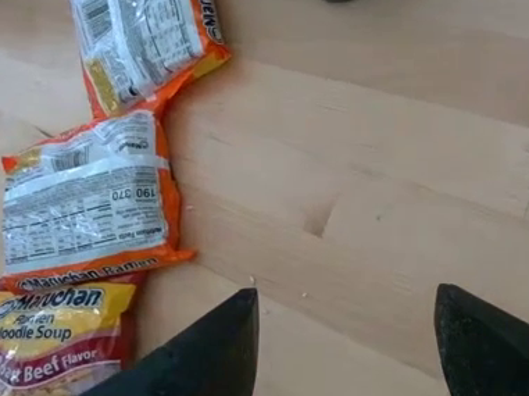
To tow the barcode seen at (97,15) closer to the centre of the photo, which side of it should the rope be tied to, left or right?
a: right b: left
a
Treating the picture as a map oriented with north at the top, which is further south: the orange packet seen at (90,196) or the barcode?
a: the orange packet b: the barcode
a
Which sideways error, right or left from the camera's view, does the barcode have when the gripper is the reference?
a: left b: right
a
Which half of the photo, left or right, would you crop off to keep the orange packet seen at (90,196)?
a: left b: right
b
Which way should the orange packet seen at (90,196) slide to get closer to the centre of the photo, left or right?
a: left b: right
b
